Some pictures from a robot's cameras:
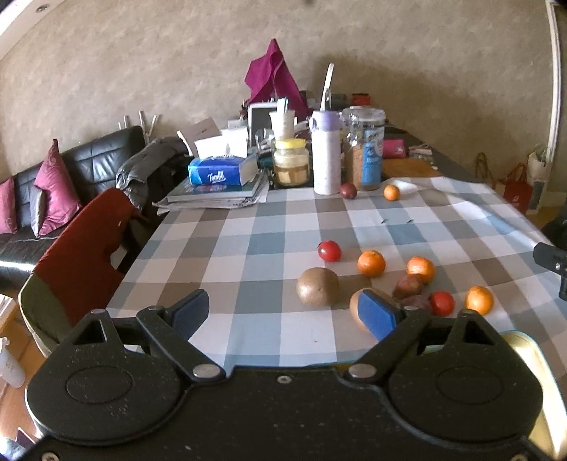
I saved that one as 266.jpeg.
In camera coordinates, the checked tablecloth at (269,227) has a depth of 522 millimeters.
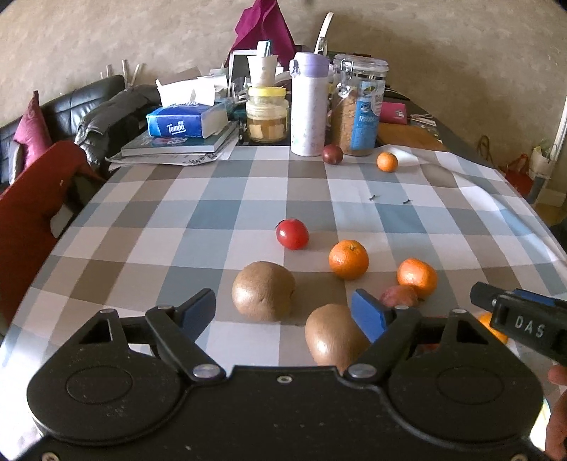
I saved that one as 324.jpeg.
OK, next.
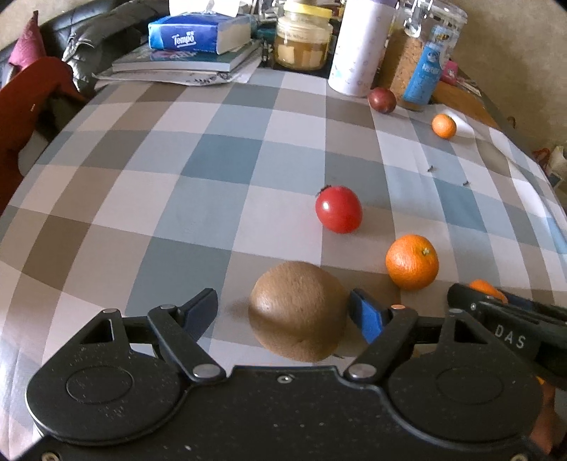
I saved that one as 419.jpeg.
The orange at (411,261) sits 169 millimeters from the camera.
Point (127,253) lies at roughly 176 millimeters from the camera.
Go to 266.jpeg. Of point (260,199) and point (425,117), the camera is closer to point (260,199).
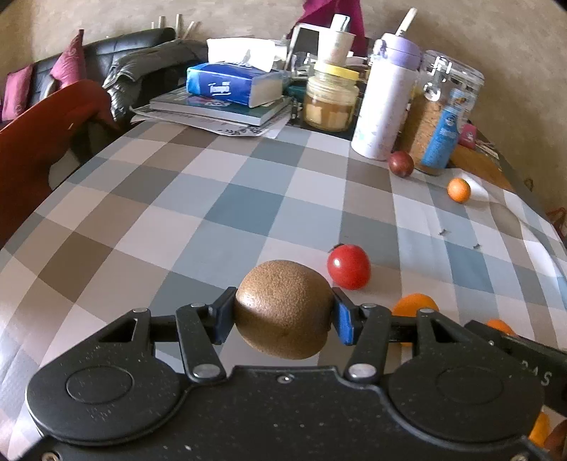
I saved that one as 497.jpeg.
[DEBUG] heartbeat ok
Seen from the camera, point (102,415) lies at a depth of 36 millimeters.
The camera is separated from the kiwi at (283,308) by 118 millimeters.
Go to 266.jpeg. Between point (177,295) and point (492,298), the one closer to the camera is point (492,298).
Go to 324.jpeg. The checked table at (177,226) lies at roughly 335 millimeters from the camera.
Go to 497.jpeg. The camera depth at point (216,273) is 206 millimeters.
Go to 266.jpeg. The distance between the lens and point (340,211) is 552 millimeters.
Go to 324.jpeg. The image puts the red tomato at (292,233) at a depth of 290 millimeters.
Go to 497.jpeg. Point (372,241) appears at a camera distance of 256 millimeters.
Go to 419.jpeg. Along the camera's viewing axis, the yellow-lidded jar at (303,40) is 328 millimeters out.
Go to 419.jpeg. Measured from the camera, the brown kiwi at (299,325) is 123 millimeters away.
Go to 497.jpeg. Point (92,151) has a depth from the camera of 369 millimeters.
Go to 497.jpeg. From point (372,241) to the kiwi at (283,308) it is 166 millimeters.
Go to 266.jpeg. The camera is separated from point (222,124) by 1635 millimeters.
